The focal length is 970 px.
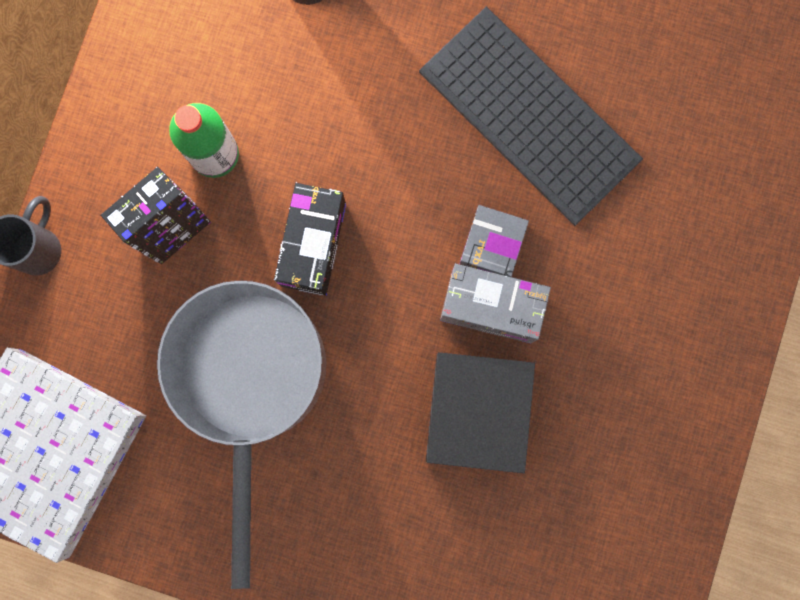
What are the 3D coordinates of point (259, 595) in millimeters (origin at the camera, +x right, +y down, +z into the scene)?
(-183, 385, 1262)

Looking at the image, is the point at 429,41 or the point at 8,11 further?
the point at 8,11

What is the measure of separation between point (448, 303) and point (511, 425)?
6.86 inches

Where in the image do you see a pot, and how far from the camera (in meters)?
(241, 380), 1.288 meters

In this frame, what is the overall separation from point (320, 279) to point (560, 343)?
0.333m

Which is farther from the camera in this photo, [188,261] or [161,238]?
[188,261]

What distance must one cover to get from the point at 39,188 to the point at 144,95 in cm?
19.1

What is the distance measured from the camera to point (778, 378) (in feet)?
6.579

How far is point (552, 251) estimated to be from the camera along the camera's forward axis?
1310 mm

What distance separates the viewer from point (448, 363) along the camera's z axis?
1.238 metres

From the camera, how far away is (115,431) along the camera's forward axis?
1.235 meters

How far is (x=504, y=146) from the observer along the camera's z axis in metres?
1.312

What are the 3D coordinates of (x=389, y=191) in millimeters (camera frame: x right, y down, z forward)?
(-14, -148, 1320)

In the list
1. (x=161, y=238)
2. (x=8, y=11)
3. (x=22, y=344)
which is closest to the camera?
(x=161, y=238)

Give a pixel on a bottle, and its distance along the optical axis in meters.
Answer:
(204,140), 1.192 meters

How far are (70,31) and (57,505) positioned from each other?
106.8cm

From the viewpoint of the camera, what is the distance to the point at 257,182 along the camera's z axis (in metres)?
1.321

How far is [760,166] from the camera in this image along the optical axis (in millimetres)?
1322

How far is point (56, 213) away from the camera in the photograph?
1.317m
